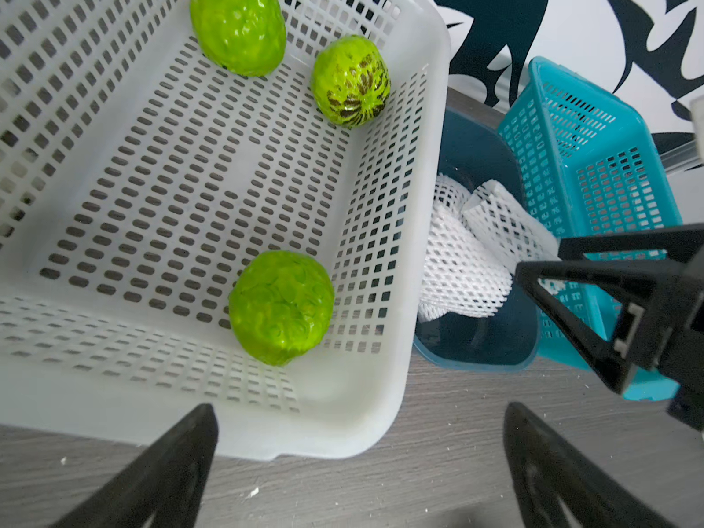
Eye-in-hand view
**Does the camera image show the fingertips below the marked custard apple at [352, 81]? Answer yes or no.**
yes

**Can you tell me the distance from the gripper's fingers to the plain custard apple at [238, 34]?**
about 0.269 meters

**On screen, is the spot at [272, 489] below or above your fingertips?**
below

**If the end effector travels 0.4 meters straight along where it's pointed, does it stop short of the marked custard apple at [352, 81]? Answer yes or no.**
no

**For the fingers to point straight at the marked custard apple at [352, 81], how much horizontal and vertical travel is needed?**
left: 0.001 meters; up: 0.098 meters

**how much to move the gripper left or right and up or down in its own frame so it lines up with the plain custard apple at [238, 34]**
left: 0.090 meters; up: 0.128 meters

